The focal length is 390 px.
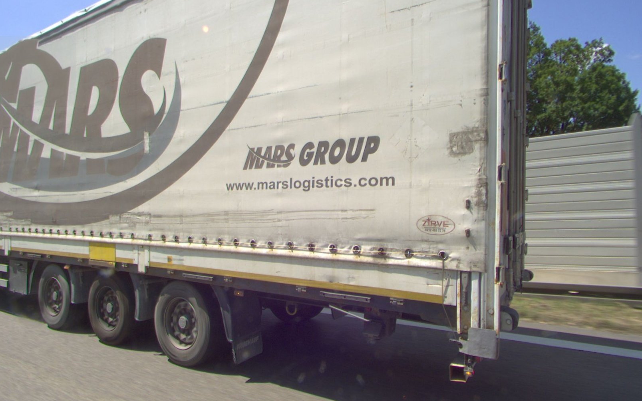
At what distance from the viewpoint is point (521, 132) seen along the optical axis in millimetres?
2411

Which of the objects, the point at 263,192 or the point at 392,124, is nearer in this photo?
the point at 392,124

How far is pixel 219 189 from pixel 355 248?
4.74 feet

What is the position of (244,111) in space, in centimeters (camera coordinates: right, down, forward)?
(-68, -76, 348)

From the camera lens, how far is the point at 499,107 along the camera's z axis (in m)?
2.50

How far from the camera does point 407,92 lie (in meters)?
2.76

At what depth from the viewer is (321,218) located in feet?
10.0

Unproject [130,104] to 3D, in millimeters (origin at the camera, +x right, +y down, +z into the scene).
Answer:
(-2108, -1016, 4282)

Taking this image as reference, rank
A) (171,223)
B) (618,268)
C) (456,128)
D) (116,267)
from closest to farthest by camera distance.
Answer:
1. (456,128)
2. (171,223)
3. (116,267)
4. (618,268)

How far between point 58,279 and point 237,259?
3.25 m

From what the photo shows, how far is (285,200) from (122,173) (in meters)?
2.27

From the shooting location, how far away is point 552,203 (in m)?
2.43

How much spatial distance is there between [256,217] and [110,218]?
7.12 feet

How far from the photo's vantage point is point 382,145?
2783mm

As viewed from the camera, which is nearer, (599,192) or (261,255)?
(261,255)

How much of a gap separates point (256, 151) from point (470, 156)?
174 centimetres

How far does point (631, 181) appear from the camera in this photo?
723 cm

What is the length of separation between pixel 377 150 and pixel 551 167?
106 centimetres

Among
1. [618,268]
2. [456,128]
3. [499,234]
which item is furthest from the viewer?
[618,268]

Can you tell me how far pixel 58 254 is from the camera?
16.7 feet

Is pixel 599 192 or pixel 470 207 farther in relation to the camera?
pixel 599 192

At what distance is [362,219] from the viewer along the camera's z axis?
113 inches

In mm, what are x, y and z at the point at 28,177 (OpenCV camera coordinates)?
(-4230, -327, 5496)
